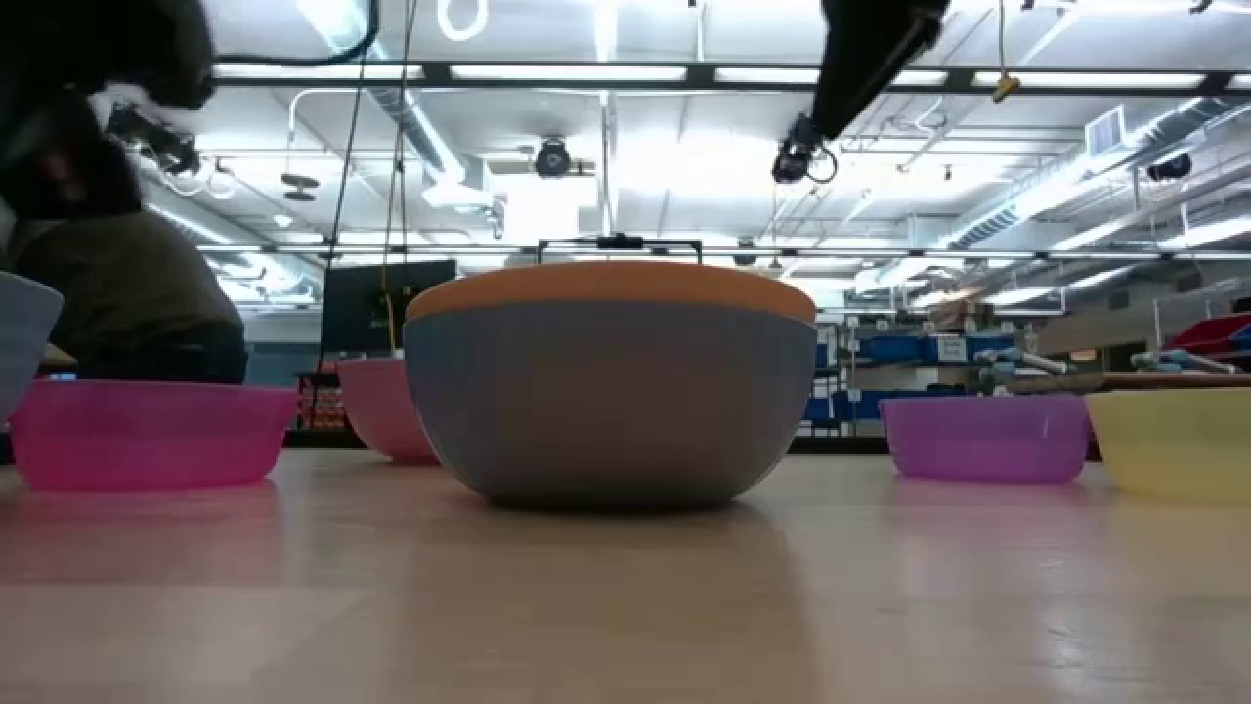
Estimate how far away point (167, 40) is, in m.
0.33
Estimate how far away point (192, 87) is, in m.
0.34
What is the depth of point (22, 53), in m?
0.28
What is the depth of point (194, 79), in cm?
34.2
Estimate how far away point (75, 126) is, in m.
0.32
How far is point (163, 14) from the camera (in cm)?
31.8
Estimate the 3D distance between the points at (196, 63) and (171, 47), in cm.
1.3
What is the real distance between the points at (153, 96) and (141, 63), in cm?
2.4
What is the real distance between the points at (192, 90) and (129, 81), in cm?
2.8
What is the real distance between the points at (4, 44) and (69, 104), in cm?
4.0
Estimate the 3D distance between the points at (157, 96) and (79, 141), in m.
0.05
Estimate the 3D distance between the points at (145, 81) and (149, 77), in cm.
0.3
